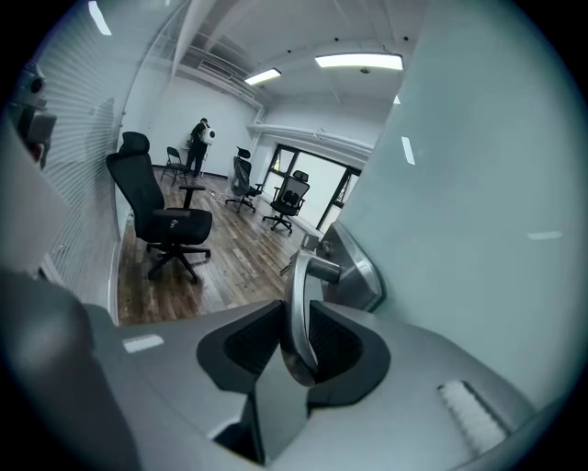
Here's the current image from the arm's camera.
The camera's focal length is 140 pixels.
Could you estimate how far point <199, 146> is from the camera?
About 268 cm.
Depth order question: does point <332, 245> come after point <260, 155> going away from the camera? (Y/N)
N.
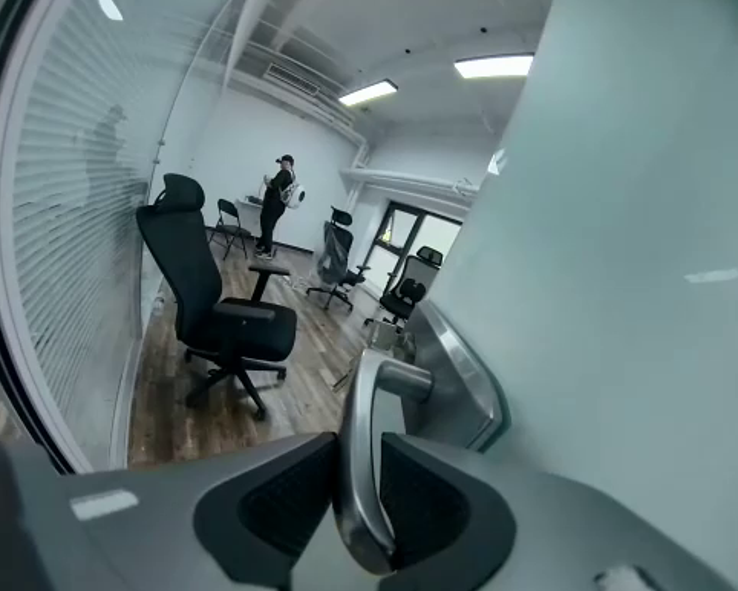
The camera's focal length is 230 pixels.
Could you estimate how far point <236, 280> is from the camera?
About 235 cm.
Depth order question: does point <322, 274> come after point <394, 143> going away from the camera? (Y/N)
N.
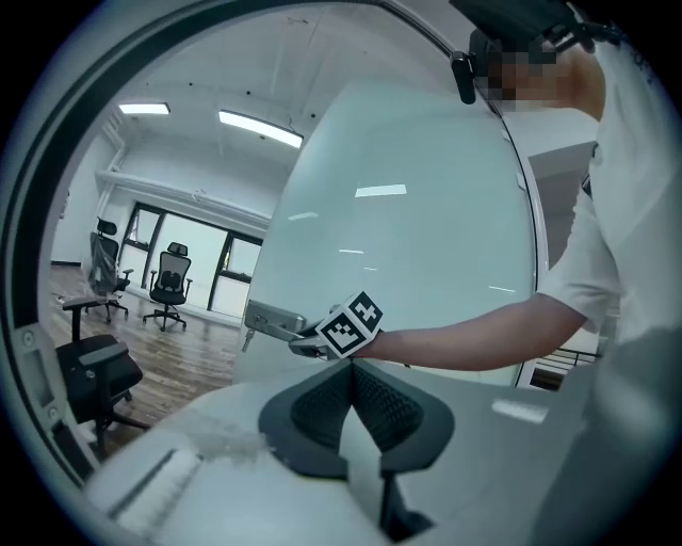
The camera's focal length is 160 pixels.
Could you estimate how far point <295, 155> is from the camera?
About 238 cm.
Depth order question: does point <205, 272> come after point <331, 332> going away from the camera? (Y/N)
Y.
